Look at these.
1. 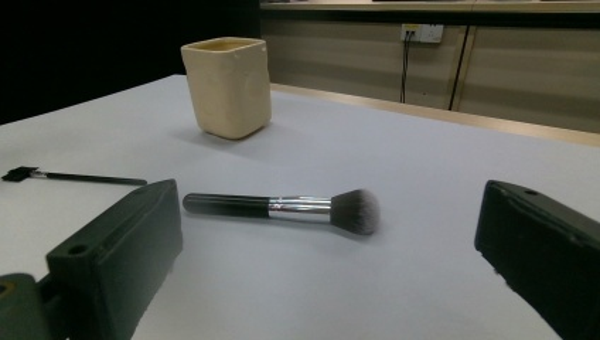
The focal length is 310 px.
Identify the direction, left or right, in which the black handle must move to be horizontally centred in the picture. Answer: right
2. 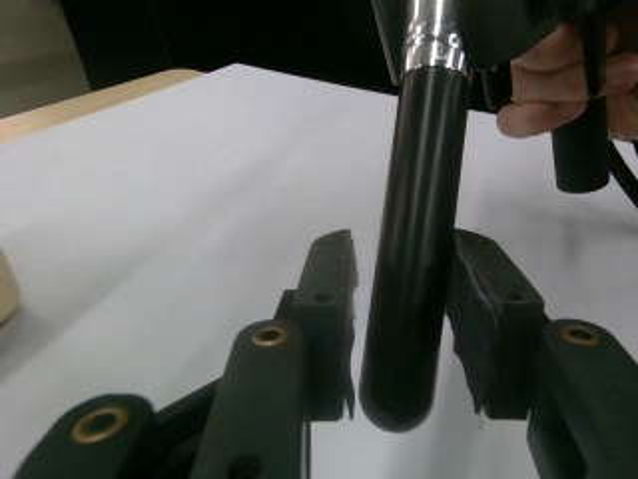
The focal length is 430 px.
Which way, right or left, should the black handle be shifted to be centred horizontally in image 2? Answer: left
